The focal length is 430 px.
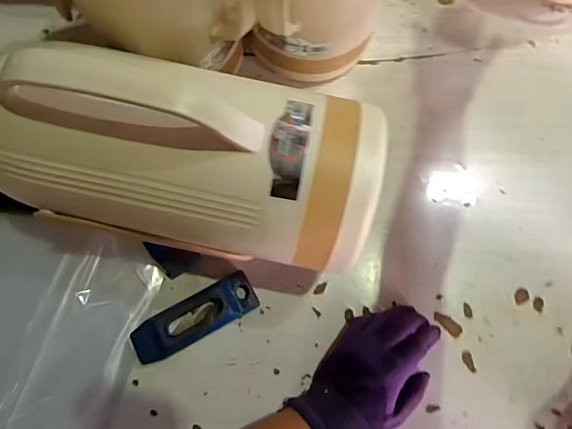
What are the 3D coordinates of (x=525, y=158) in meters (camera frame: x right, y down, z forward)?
(0.294, -0.069, 0.533)

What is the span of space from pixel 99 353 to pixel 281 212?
268 millimetres

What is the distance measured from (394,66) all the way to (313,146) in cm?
28.6

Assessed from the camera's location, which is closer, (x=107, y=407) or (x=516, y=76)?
(x=107, y=407)

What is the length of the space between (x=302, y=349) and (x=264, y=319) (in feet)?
0.167

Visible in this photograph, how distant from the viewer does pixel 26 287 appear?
0.471 meters

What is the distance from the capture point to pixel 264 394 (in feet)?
1.492

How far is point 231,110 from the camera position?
1.044 ft

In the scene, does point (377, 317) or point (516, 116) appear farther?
point (516, 116)

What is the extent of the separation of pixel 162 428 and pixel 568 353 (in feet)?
1.431

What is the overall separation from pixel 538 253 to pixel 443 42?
29.2 centimetres

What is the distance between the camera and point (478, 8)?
0.583 metres

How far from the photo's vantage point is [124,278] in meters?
0.473

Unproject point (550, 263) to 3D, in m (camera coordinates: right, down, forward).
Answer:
(0.304, 0.056, 0.499)

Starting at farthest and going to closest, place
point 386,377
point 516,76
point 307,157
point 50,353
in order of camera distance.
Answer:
point 516,76, point 50,353, point 386,377, point 307,157

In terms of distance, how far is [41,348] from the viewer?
452mm

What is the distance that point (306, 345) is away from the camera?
18.36 inches

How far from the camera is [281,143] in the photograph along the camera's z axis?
12.96 inches

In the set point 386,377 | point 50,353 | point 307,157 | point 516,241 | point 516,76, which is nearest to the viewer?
point 307,157

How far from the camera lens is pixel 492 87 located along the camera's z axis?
554mm

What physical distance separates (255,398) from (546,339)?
322 millimetres

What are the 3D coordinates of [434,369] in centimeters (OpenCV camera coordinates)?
(15.8, 16.4, 46.1)

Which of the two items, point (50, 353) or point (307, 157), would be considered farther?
point (50, 353)
